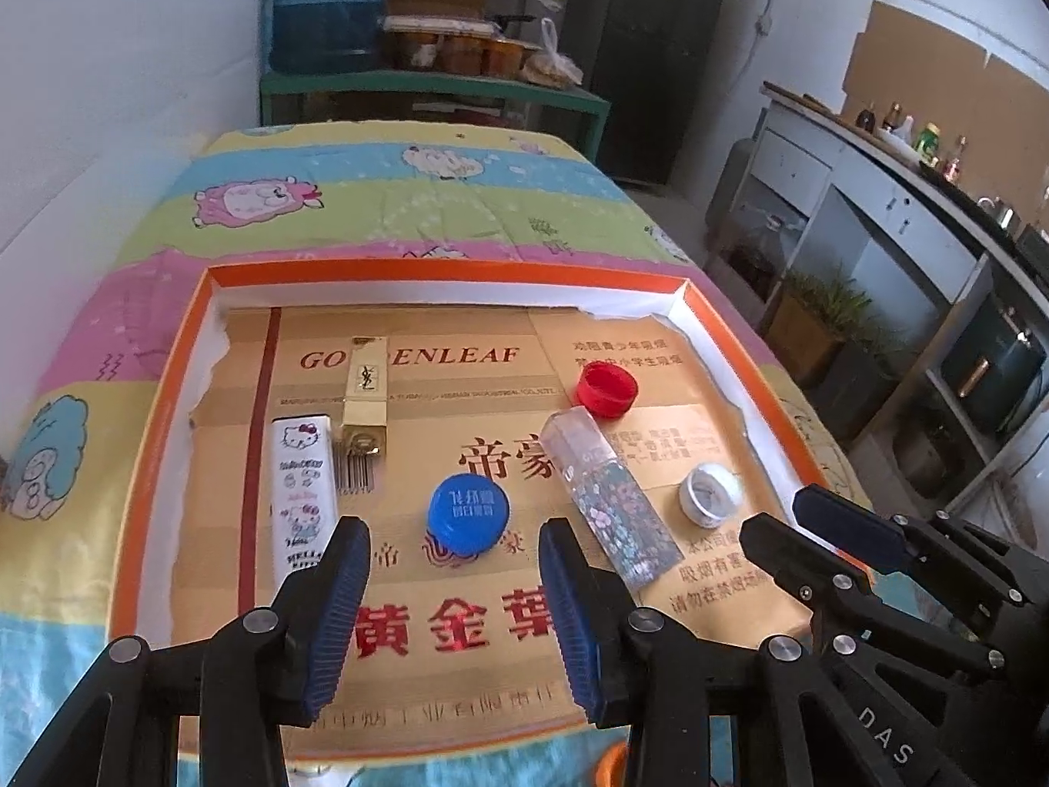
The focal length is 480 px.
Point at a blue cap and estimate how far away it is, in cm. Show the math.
Pixel: (468, 512)
Endpoints: (449, 550), (485, 477)
Size in pixels = √((485 - 449)² + (550 - 477)²) = 81 px
Physical size ≈ 3.1 cm
Distance = focal length × physical size / size in pixels = 480 × 3.1 / 81 = 18.4 cm
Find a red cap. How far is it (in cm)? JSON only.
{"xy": [605, 387], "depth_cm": 23.3}
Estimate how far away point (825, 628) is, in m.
0.090
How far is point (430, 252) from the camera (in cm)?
31.5
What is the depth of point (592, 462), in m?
0.183
